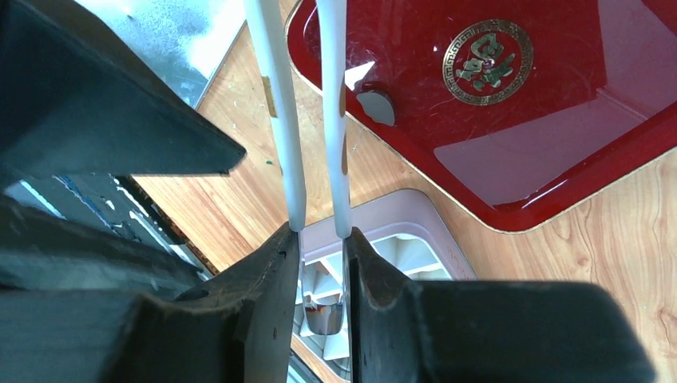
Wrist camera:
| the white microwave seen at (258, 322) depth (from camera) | White microwave not found. |
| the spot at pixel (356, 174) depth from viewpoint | 0.298 meters. |
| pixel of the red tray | (559, 120) |
